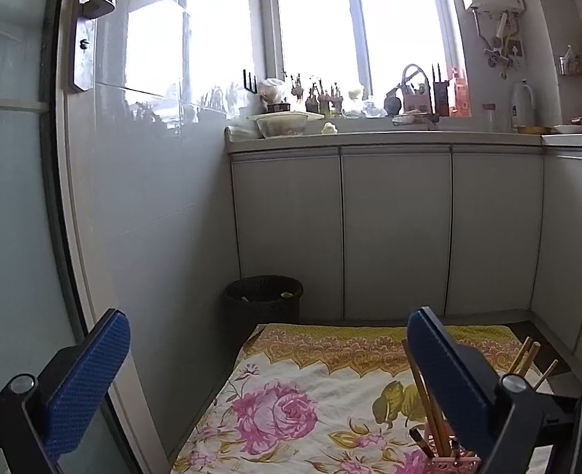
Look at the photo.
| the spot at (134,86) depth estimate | 62.9 cm. |
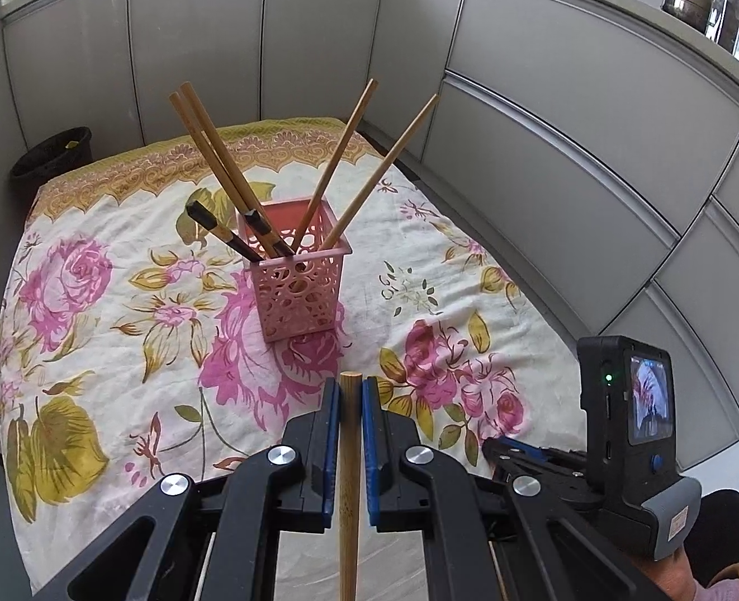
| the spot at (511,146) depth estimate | 72.4 cm. |
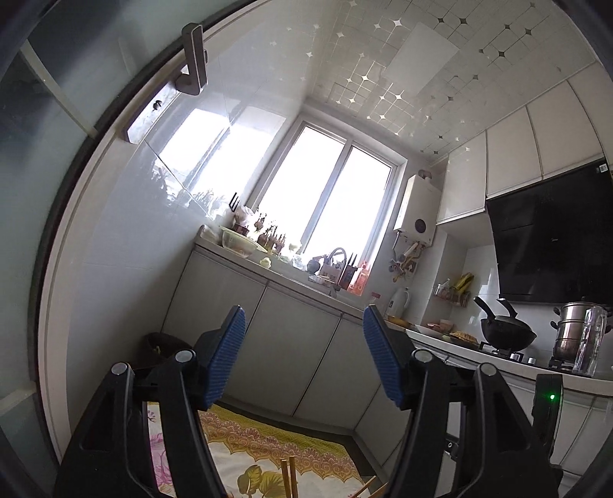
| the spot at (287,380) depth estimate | 105.7 cm. |
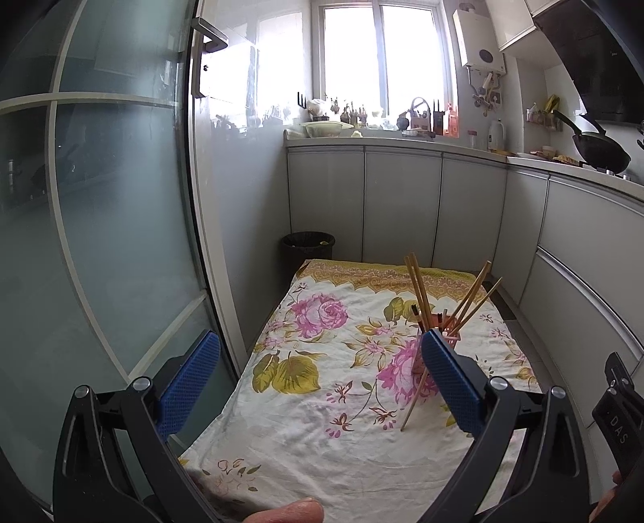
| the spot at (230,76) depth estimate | 58.8 cm. |
